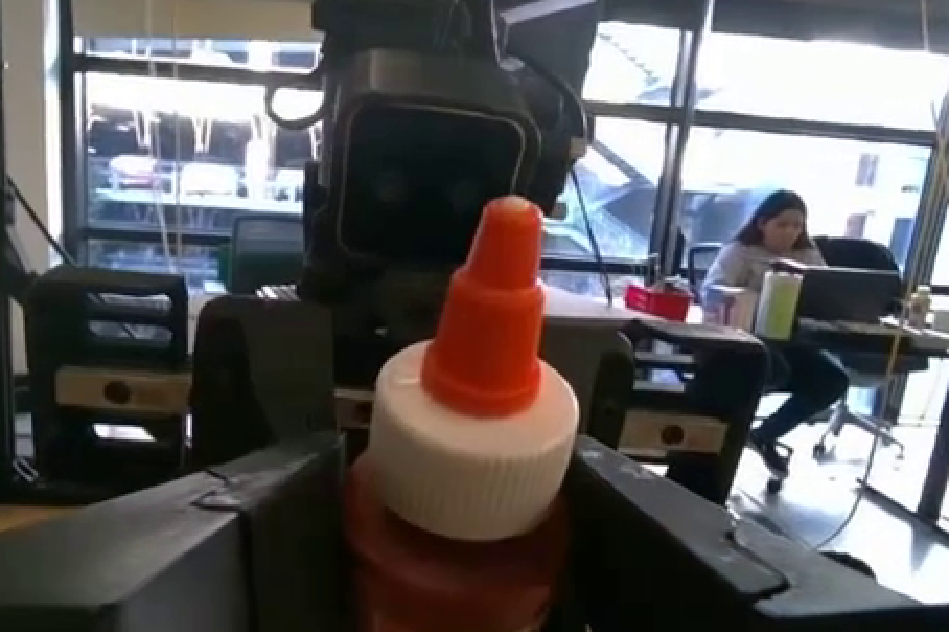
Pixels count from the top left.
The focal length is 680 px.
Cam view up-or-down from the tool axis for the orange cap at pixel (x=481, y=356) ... up
